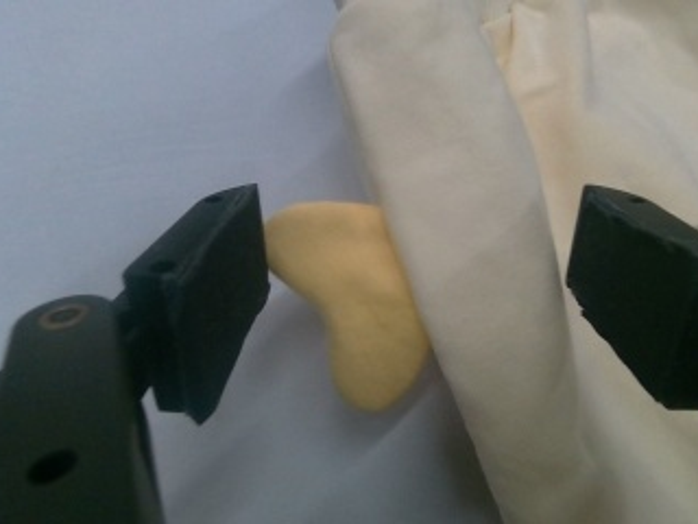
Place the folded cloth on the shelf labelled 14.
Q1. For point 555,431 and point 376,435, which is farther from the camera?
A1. As for point 555,431 and point 376,435, the farther away is point 376,435.

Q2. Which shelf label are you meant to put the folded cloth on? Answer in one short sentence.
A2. The folded cloth should go on the shelf labelled 14.

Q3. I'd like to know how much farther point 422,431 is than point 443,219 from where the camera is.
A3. The difference in camera distance, point 422,431 minus point 443,219, is 2.1 cm.

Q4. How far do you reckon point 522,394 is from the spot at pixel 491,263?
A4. The distance separating point 522,394 and the spot at pixel 491,263 is roughly 2.6 cm.

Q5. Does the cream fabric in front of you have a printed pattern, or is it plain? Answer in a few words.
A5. Plain, no printed pattern

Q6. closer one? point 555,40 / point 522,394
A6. Of the two, point 555,40 and point 522,394, the one nearest the camera is point 522,394.

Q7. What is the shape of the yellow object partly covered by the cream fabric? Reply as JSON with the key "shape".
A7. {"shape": "curved, rounded lobes"}

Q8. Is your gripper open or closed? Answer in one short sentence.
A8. Your gripper is open.

